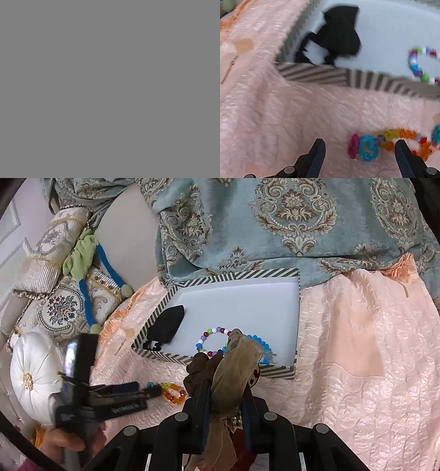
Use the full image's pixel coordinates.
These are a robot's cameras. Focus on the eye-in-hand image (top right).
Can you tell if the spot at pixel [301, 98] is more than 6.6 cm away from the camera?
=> Yes.
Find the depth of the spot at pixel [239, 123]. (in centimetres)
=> About 12.7 cm.
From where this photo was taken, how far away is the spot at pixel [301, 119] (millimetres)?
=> About 144 mm.
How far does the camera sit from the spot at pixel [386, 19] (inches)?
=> About 8.5 in.
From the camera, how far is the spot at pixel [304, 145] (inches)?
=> About 5.1 in.
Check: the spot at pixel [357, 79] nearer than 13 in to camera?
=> Yes.
